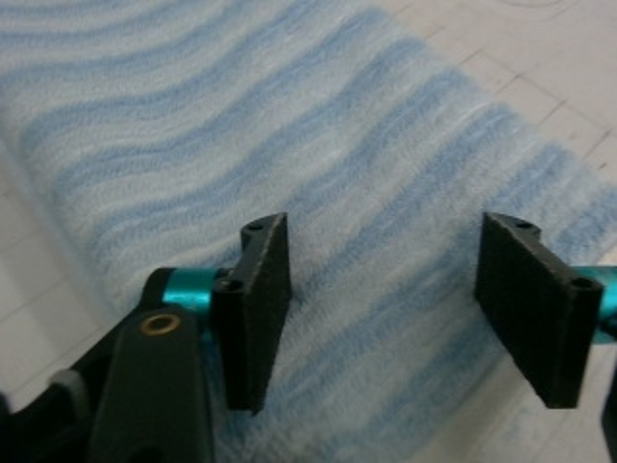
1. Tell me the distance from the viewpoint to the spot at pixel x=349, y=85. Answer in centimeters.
~15.0 centimeters
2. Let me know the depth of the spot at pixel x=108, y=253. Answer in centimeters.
~12.0 centimeters
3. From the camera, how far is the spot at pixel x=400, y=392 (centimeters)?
~10.2 centimeters
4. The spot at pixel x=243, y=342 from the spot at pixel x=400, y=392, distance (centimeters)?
~5.1 centimeters
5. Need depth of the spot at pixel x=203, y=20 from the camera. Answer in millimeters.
~170 millimeters
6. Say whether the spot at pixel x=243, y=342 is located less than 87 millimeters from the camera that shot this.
yes
